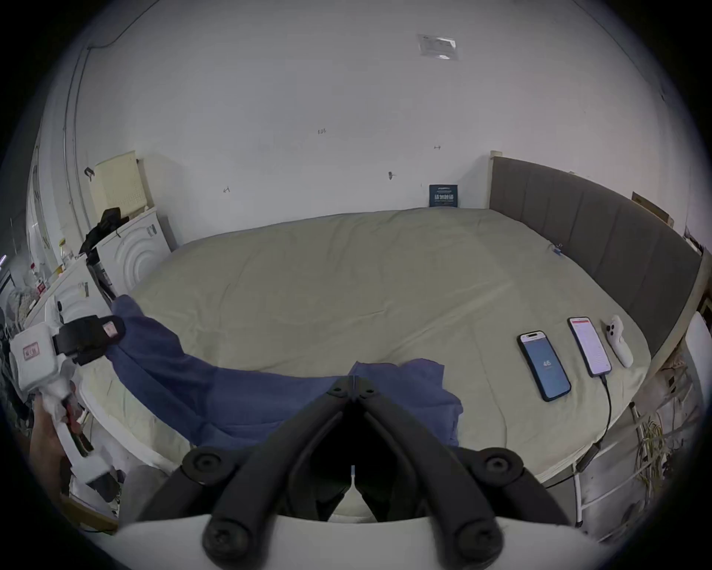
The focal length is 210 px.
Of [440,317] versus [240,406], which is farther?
[440,317]

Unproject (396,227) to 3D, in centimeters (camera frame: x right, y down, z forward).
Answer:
(16.4, -23.8, 83.0)

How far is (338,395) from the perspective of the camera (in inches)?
3.35

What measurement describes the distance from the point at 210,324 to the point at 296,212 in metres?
0.880

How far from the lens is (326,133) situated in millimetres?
906

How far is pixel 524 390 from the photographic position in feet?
0.811

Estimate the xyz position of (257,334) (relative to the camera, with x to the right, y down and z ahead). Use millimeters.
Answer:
(-213, 106, 419)

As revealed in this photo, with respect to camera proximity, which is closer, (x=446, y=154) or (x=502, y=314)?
(x=502, y=314)

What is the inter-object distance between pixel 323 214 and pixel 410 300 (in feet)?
2.928

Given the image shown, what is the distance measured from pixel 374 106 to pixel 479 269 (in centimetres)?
95.1

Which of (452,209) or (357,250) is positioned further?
(452,209)

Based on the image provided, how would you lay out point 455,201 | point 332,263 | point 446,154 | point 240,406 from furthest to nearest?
point 455,201
point 446,154
point 332,263
point 240,406

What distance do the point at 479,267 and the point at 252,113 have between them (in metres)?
1.301

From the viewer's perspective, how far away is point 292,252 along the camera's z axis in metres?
0.736

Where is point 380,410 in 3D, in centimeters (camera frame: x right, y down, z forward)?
(1.0, 5.0, 7.4)

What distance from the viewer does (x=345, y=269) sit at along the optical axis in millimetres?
591

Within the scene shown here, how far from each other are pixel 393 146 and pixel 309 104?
504mm

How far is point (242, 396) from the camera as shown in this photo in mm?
277

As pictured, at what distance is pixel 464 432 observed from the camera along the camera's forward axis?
225 millimetres

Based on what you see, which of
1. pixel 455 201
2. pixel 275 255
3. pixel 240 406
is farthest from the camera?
pixel 455 201

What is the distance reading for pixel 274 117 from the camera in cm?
83.3

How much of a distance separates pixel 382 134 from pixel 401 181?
27.8cm

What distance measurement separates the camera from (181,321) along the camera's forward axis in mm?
468
